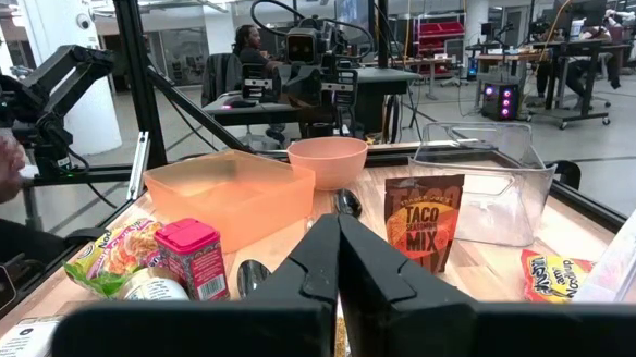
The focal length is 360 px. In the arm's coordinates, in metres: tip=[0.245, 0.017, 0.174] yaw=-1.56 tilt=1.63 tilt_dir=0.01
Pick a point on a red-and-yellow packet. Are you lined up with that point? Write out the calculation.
Red-and-yellow packet: pixel (554, 273)
Going straight down, the gripper lands: below the image
Error right in the image ≈ 0.212 m
Error up in the image ≈ 0.180 m
Image right, in the arm's axes = (cos(yaw), sin(yaw)) = (cos(-1.56), sin(-1.56)) = (0.011, -1.000)
Image up, in the arm's axes = (-sin(yaw), cos(yaw)) = (1.000, 0.011)
Move = error right × image right + error up × image up = 0.212 × (0.011, -1.000) + 0.180 × (1.000, 0.011) = (0.182, -0.210) m
New position = tip + move = (0.245, 0.017) + (0.182, -0.210) = (0.427, -0.193) m
Length of the move = √(0.182² + (-0.210)²) = 0.278 m
Lined up (within 0.02 m)? 0.278 ≥ 0.02, so no
